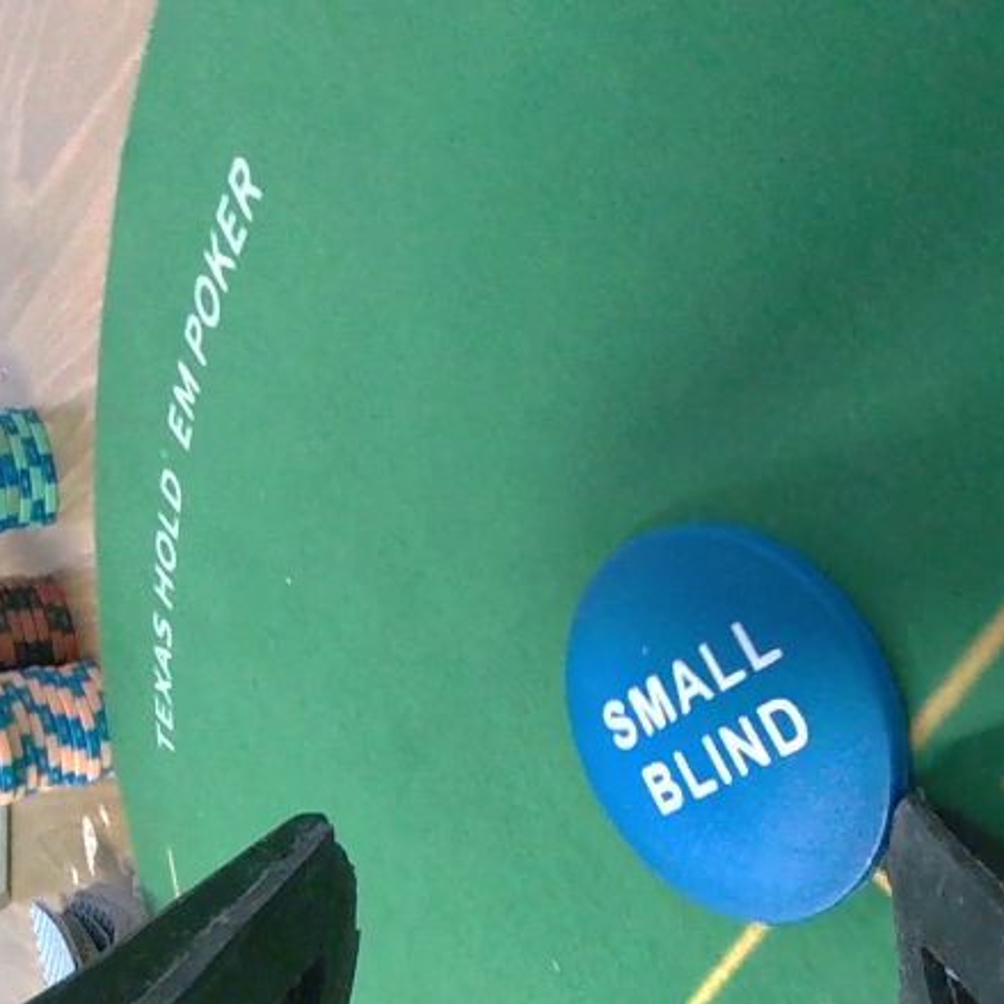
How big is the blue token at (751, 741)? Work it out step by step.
True span ~ 4.7 cm
Edge pixels: (622, 547), (850, 890)
Apparent span = sqrt((850 - 622)**2 + (890 - 547)**2) = 412 px
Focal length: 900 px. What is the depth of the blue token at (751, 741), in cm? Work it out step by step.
Distance from the camera = focal length * true span / apparent span = 900 * 4.7 / 412 = 10.3 cm
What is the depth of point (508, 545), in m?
0.132
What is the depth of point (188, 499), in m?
0.209
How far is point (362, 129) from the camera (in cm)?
13.9
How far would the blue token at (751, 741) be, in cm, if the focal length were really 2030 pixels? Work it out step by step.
Distance from the camera = focal length * true span / apparent span = 2030 * 4.7 / 412 = 23.2 cm
